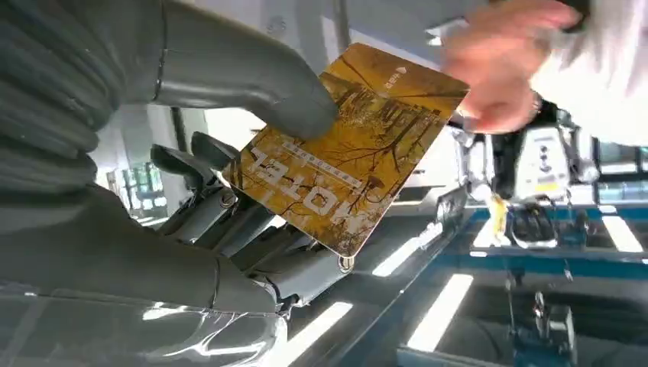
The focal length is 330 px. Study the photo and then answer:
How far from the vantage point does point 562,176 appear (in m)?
1.656

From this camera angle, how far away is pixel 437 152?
6.880 metres

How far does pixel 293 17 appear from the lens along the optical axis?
129.2 cm

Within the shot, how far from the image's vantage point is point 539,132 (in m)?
1.633

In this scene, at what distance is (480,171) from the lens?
1.738 m

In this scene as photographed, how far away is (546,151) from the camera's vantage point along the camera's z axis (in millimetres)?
1643

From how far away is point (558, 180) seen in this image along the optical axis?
166.0cm

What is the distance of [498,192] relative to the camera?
5.876ft
